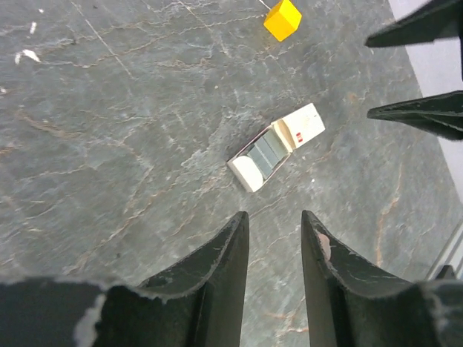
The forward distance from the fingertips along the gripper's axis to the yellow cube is 9 inches.
